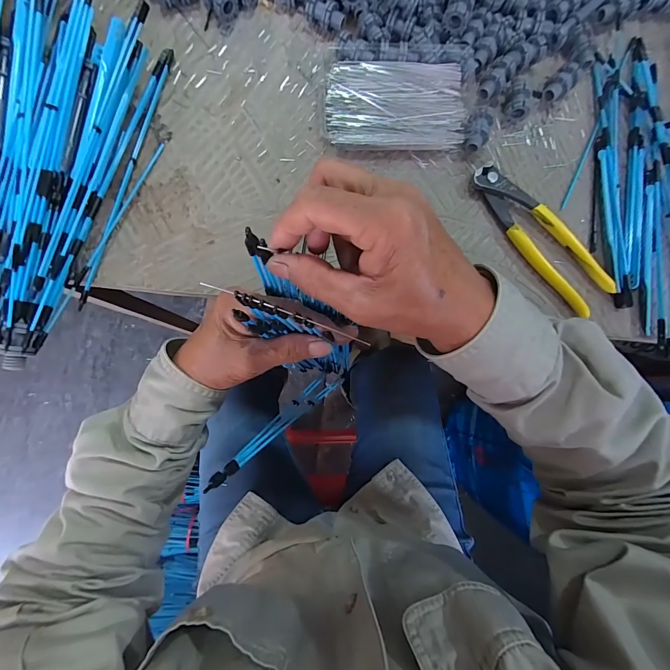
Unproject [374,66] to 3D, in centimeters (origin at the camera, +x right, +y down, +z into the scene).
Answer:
(3.7, -25.5, 33.6)

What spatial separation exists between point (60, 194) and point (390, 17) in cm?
34.2

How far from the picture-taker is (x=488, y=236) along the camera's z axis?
339 mm

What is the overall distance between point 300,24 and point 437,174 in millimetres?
210

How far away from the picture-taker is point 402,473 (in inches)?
19.02

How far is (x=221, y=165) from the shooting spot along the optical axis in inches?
13.26

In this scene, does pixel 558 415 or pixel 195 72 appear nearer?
pixel 558 415

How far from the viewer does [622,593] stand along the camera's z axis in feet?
0.64

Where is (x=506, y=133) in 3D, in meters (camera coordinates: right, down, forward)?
(0.171, -0.201, 0.353)

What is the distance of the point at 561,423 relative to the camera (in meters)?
0.21

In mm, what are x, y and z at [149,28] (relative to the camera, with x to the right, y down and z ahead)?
(-184, -303, 351)

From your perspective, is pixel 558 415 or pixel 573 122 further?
pixel 573 122

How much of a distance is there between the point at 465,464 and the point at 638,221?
774 millimetres

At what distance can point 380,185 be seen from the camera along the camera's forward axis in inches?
6.73

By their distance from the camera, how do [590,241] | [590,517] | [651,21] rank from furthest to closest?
1. [651,21]
2. [590,241]
3. [590,517]

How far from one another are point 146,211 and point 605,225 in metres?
0.43

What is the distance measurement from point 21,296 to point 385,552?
14.60 inches

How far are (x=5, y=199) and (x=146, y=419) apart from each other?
0.21 metres

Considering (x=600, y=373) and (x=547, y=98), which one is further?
(x=547, y=98)

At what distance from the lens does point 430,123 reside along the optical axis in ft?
1.10

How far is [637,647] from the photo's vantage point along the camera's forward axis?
0.18 meters

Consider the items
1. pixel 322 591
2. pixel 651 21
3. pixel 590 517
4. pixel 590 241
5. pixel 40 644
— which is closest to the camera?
pixel 40 644

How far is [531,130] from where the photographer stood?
0.35 metres
